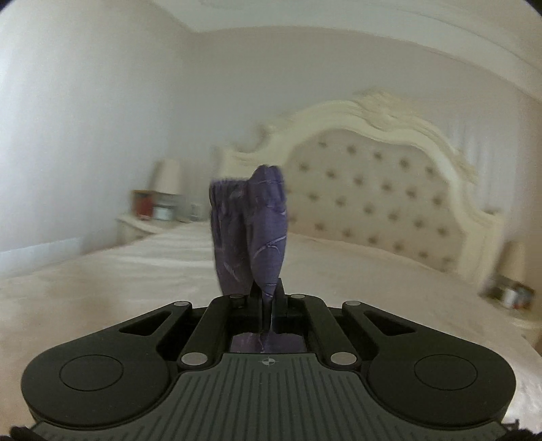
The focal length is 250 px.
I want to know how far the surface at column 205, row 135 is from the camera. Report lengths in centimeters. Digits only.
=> 158.7
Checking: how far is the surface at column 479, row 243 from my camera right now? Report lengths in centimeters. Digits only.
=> 98.8
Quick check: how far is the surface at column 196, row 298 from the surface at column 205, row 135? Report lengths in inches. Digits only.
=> 49.6
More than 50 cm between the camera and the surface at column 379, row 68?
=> yes
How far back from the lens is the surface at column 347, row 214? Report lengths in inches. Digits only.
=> 50.3
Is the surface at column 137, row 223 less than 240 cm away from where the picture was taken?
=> yes
